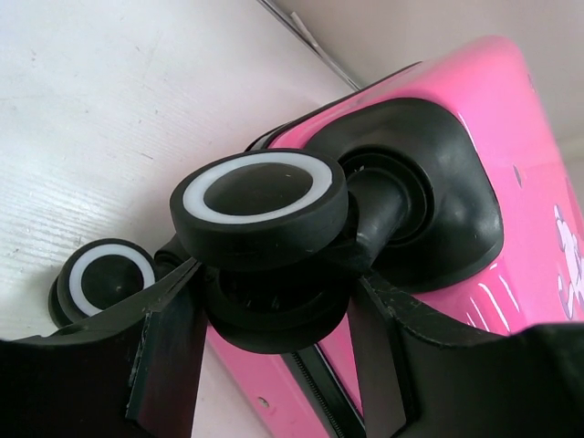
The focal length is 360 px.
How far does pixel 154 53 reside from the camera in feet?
1.045

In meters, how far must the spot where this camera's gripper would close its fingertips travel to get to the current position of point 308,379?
0.101

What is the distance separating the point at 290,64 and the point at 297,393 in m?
0.397

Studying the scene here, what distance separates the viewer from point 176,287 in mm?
104

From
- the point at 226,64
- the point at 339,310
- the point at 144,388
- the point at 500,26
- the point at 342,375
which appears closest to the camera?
the point at 144,388

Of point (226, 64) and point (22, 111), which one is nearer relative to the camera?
point (22, 111)

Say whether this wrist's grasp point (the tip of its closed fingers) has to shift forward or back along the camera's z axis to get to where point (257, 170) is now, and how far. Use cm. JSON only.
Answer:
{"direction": "back", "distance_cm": 2.5}

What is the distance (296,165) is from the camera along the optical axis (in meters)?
0.124

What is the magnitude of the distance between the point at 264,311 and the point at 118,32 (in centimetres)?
29.7

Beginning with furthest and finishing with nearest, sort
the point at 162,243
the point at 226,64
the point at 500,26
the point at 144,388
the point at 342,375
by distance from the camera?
1. the point at 500,26
2. the point at 226,64
3. the point at 162,243
4. the point at 342,375
5. the point at 144,388

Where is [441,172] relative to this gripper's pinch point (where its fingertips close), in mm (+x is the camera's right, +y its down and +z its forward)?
(70, -39, 6)

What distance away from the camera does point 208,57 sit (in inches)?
14.35

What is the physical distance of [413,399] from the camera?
66 mm

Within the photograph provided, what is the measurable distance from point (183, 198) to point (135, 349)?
5.3 cm

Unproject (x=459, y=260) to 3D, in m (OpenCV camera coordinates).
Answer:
(0.077, 0.017, 0.165)

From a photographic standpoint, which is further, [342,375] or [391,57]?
[391,57]

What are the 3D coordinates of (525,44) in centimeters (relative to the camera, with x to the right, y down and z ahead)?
(34.7, -27.0, 53.1)

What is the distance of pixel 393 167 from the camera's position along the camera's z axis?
0.152m

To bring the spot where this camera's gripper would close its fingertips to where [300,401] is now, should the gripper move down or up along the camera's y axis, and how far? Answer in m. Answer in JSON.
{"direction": "down", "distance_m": 0.105}

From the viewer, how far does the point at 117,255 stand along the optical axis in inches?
8.65

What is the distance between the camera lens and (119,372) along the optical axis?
0.216 feet

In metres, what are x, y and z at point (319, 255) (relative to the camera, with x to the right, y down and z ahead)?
(0.008, 0.010, 0.113)

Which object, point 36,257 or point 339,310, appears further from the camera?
point 36,257

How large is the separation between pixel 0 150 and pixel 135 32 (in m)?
0.157

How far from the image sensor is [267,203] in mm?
106

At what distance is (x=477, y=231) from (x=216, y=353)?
0.219 m

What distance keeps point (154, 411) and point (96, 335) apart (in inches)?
1.05
